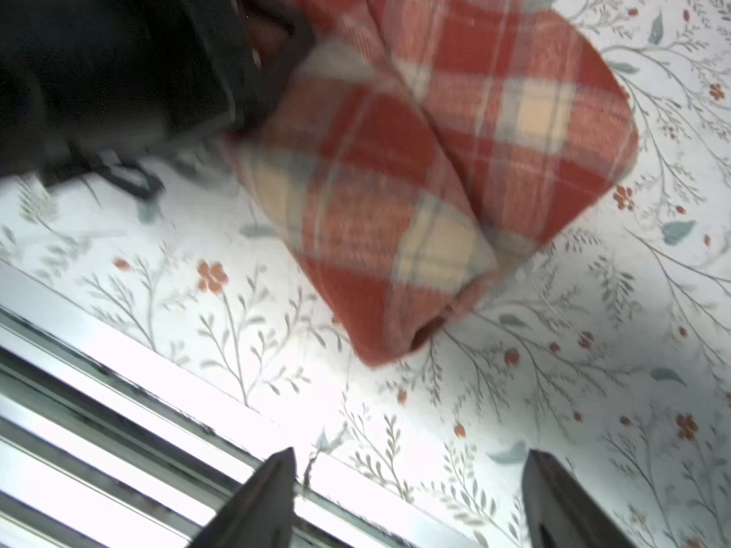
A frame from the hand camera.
If I'm the end effector, what's the offset to the plaid cloth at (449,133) from my fingertips, in cm? A rough figure will do. Answer: Right by 2 cm; up by 6 cm; forward by 19 cm.
